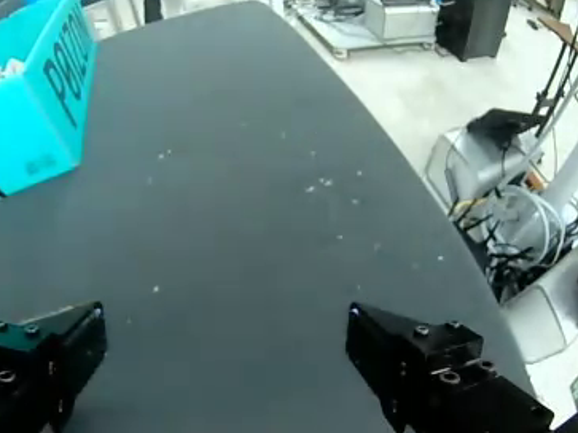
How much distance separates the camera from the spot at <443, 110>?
about 1549 mm

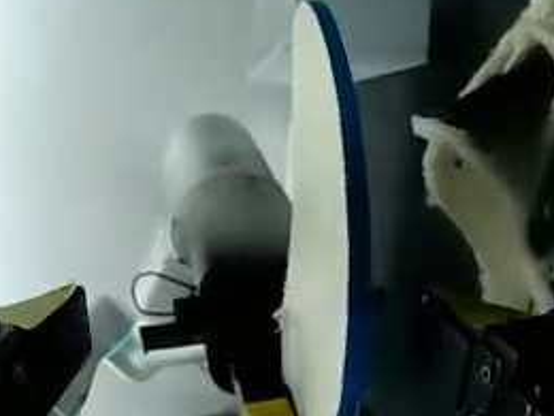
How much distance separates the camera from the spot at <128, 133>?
about 1538 mm

